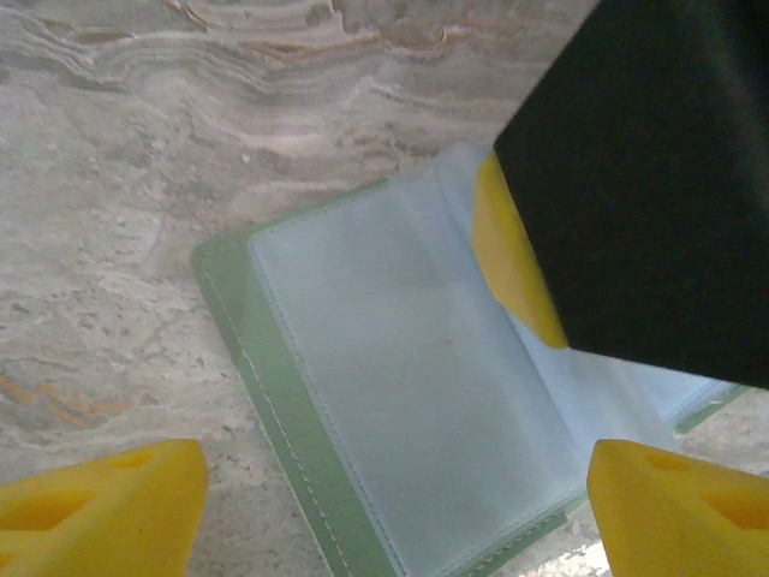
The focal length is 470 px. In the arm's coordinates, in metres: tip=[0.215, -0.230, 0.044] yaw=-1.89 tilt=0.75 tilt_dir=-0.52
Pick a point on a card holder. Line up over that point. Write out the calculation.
Card holder: pixel (397, 410)
Going straight down, the gripper lands at: (375, 457)
Gap right in the picture ≈ 0.006 m
Gap up in the picture ≈ 0.013 m
Picture right, in the arm's axes = (cos(yaw), sin(yaw)) = (cos(-1.89), sin(-1.89)) = (-0.314, -0.949)
Picture up, in the arm's axes = (-sin(yaw), cos(yaw)) = (0.949, -0.314)
Move = gap right × picture right + gap up × picture up = 0.006 × (-0.314, -0.949) + 0.013 × (0.949, -0.314) = (0.010, -0.010) m
Target = tip + move = (0.215, -0.230) + (0.010, -0.010) = (0.225, -0.240) m
Distance to move = √(0.010² + (-0.010)²) = 0.014 m
Lined up already (within 0.02 m)? 0.014 < 0.02, so yes
